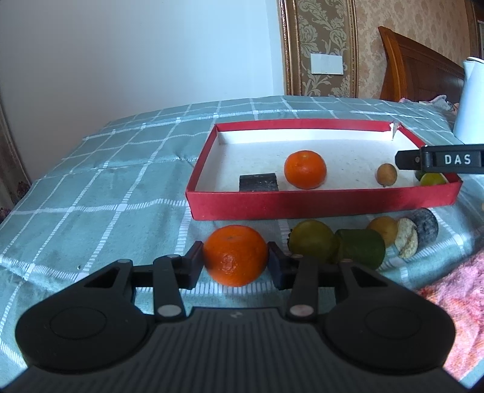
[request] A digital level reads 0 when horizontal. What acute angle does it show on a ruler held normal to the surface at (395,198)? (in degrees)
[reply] 7 deg.
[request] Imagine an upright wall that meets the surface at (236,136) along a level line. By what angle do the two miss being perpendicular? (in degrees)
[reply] 74 deg.
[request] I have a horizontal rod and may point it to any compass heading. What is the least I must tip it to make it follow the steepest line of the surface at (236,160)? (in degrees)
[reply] 1 deg.
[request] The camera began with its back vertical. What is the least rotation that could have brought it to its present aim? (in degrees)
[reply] 36 deg.
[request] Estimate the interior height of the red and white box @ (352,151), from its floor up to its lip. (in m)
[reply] 0.032m.
